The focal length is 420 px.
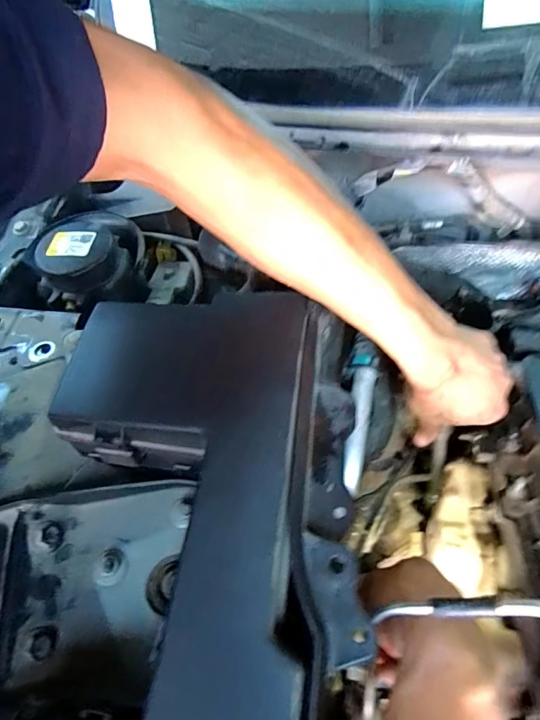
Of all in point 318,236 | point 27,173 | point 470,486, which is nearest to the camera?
point 27,173

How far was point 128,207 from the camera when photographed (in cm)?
51.6

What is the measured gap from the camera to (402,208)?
1.638 ft

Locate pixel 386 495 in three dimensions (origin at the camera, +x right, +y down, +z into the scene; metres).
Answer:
(0.142, 0.165, 0.516)

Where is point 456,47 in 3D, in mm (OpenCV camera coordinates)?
(171, -285, 386)

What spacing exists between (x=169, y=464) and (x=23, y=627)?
0.430 ft

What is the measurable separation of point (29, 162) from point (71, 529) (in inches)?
9.74

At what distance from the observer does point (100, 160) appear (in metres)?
0.209

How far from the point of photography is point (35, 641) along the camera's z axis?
26.4 centimetres

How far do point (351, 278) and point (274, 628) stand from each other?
7.77 inches

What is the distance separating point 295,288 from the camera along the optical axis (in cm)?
28.2

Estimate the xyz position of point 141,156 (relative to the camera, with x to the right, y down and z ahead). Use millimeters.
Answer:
(-65, -103, 213)

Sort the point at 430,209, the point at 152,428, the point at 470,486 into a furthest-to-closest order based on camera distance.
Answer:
the point at 430,209, the point at 470,486, the point at 152,428

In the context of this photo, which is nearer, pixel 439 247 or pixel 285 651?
pixel 285 651

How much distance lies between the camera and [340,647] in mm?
217

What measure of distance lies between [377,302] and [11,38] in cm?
21.7

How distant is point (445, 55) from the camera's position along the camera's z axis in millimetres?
390

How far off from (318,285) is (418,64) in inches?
11.52

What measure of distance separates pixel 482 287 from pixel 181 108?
1.493 ft

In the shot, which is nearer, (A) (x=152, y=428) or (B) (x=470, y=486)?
(A) (x=152, y=428)

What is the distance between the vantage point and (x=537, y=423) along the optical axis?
1.152ft

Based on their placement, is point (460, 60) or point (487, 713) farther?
point (460, 60)

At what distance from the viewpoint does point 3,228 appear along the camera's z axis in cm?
46.6
